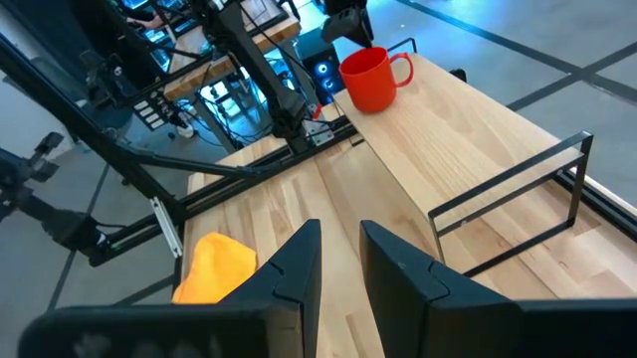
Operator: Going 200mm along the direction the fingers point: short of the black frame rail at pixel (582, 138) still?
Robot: yes
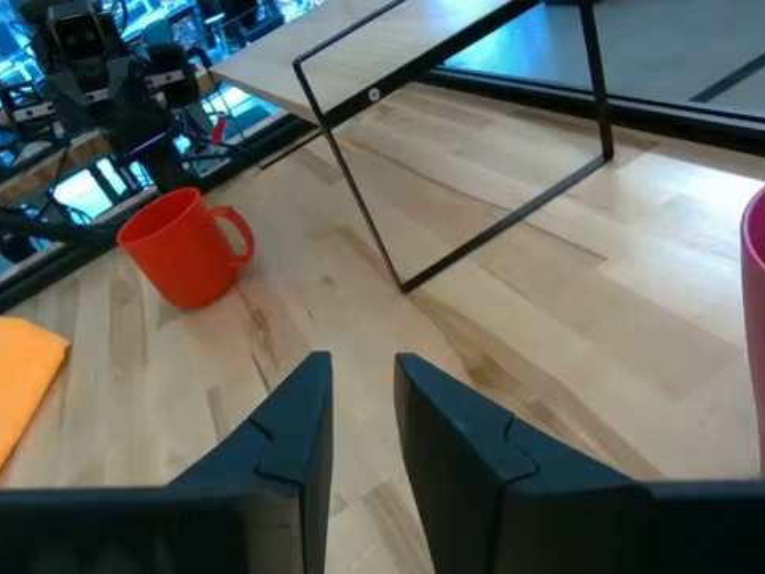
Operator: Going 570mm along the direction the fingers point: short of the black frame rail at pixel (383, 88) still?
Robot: no
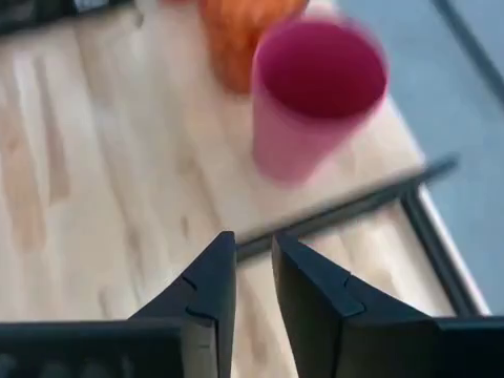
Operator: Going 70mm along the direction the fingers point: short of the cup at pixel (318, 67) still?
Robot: yes
